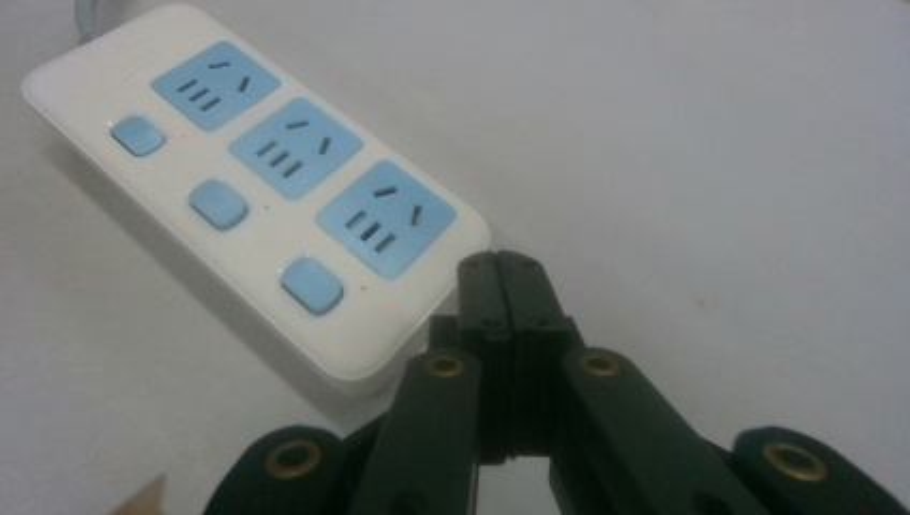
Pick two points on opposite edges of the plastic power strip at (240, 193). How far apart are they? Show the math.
Physical size ≈ 6.9 cm
Endpoints: (190, 248), (325, 101)
Size in the image = √((325 - 190)² + (248 - 101)²) = 200 px
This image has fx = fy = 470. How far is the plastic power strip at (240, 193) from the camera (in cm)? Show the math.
Depth = focal length × physical size / size in the image = 470 × 6.9 / 200 = 16.2 cm
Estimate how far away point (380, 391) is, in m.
0.155
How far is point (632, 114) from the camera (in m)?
0.225
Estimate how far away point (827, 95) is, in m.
0.247
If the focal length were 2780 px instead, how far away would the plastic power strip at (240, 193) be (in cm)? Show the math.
Depth = focal length × physical size / size in the image = 2780 × 6.9 / 200 = 95.9 cm
